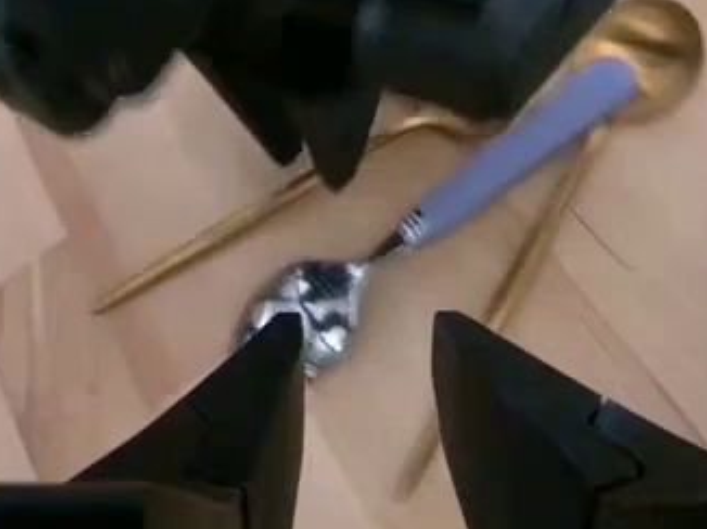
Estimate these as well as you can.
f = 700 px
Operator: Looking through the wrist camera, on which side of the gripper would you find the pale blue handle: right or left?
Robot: right
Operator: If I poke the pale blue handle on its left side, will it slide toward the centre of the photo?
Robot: no
